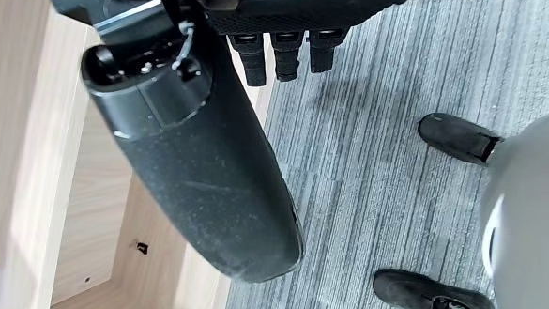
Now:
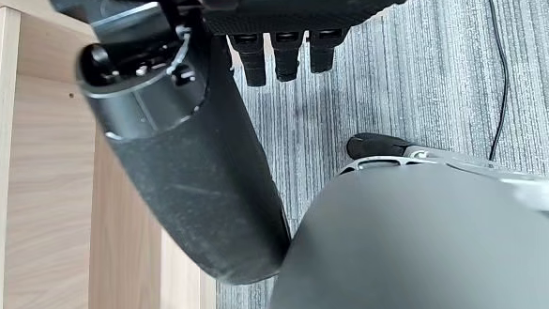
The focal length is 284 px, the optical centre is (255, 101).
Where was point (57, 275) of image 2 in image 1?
[105, 172]
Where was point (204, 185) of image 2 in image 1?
moved
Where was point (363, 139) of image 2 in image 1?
[442, 120]
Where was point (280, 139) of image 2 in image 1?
[342, 99]
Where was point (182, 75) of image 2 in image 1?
moved
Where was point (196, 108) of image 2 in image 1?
moved
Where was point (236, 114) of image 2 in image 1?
on the gripper
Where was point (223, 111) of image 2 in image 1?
on the gripper
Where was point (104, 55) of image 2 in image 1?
on the gripper
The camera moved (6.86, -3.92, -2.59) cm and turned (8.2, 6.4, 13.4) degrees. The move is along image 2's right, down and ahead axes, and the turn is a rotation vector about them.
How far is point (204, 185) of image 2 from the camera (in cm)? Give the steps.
Same point in image 1: it moved, so can't triangulate
Estimated depth ~ 7.7 cm
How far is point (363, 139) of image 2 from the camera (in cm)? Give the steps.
Same point in image 1: (442, 120)
Lens distortion: small
Without the rotation = (442, 120) rotated by (-8.2, -6.4, -13.4) degrees = (405, 120)
Disparity in x = 405 - 363 = 42 px
Pixels from centre = 405 - 255 = 150 px
Depth = (focal length * move right - pixels from centre * move ahead) / disparity = (284 * 6.86 - 150 * (-2.59)) / 42 = (1948.24 - (-388.5)) / 42 = 2336.74 / 42 = 55.6 cm
